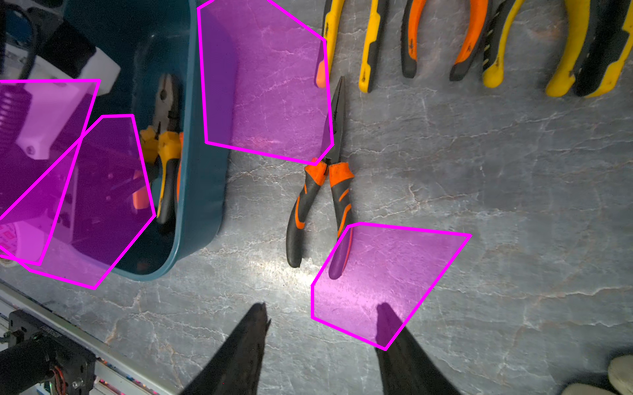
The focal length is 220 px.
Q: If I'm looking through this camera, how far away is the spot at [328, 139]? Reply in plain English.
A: Roughly 19.2 centimeters from the viewpoint.
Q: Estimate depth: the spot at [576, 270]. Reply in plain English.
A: About 15.8 centimeters from the camera.
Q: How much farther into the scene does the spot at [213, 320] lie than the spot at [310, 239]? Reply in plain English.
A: Depth difference is 3.8 centimeters.
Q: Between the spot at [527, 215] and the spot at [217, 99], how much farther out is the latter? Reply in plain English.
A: The spot at [217, 99] is 3.2 centimeters farther back.
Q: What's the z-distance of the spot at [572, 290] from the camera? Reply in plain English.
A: Estimated at 15.9 centimeters.
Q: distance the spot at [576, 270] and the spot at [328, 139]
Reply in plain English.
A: They're about 20.3 centimeters apart.
